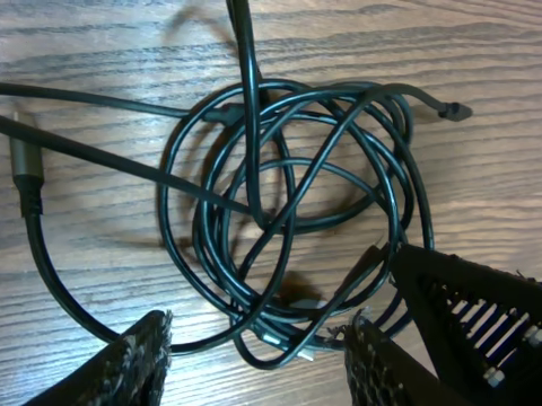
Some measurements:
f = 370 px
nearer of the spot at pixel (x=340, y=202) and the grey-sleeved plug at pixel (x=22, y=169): grey-sleeved plug at pixel (x=22, y=169)
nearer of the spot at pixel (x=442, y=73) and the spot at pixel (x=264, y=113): spot at pixel (x=264, y=113)
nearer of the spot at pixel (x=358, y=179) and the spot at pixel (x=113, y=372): spot at pixel (x=113, y=372)
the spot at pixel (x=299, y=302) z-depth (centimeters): 22.5
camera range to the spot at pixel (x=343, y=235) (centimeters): 22.9
